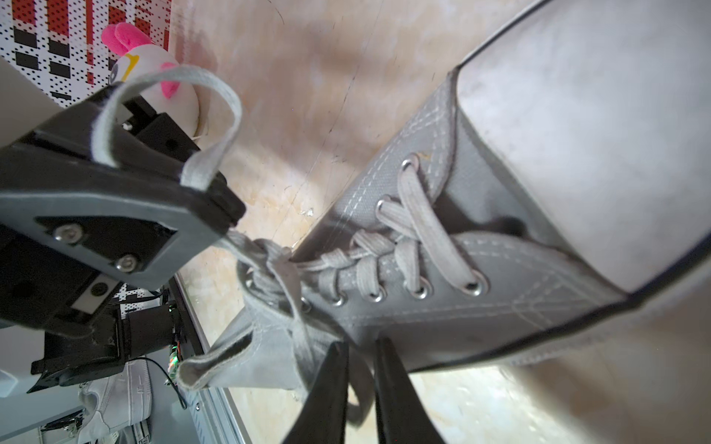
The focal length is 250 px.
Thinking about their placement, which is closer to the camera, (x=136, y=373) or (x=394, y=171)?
(x=394, y=171)

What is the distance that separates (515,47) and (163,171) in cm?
11.3

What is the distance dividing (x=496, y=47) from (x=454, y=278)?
0.206ft

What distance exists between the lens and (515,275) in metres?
0.066

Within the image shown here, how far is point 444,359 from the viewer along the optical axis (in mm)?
88

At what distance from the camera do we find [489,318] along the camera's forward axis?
73mm

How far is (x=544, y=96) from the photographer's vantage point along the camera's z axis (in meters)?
0.061

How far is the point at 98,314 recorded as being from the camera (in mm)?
123

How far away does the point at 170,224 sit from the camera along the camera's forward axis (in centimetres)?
8.4

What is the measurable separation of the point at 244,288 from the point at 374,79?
0.124 m

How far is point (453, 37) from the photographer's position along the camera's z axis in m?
0.114

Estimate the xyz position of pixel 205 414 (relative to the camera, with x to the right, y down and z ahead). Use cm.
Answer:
(-20.5, 24.7, 33.6)

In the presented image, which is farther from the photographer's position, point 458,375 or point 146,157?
point 458,375

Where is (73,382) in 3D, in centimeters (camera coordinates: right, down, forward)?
(-34.8, 18.8, 30.5)

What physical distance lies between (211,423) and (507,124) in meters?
0.443

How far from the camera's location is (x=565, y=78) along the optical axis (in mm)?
58

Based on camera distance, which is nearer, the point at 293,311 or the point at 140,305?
the point at 293,311

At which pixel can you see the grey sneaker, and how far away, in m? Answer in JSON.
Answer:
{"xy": [500, 292], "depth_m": 0.069}
